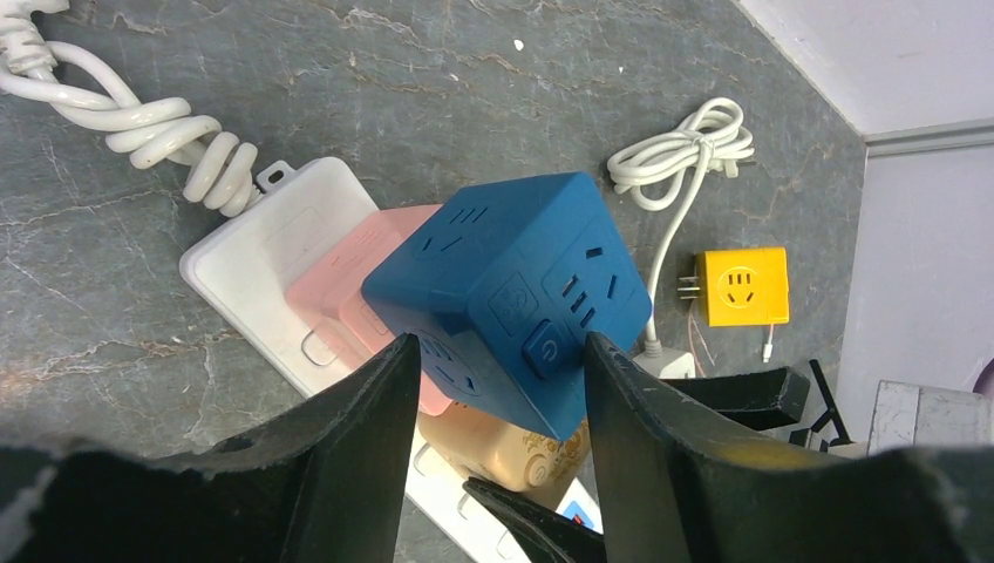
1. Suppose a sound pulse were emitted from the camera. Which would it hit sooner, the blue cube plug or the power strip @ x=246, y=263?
the blue cube plug
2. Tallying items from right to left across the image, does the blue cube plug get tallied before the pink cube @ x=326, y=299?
yes
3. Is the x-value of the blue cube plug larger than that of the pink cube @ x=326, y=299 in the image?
yes
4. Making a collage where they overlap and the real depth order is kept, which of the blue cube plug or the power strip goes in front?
the blue cube plug
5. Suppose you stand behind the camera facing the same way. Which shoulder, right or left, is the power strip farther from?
right
